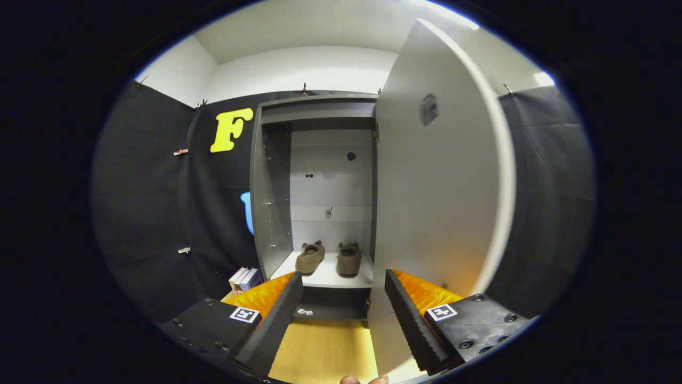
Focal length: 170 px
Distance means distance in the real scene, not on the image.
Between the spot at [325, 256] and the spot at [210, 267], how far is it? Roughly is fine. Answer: 77 cm
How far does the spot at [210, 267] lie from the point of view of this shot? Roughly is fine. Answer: 75 cm
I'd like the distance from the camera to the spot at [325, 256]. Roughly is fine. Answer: 67 cm
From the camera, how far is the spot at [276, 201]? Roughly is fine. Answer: 57 cm
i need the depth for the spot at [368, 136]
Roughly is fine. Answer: 70 cm
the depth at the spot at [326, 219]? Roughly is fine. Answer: 74 cm
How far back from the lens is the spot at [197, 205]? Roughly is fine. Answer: 73 cm
